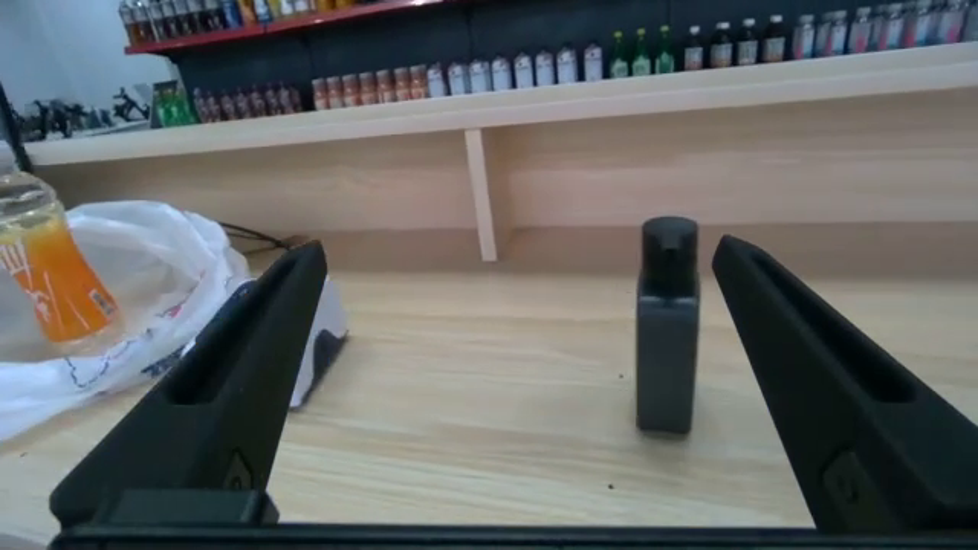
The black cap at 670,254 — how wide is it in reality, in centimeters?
2.9

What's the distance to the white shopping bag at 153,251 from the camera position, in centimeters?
60.2

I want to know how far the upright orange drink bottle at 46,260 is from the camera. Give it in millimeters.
494

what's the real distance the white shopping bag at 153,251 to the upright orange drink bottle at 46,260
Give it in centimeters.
11.4

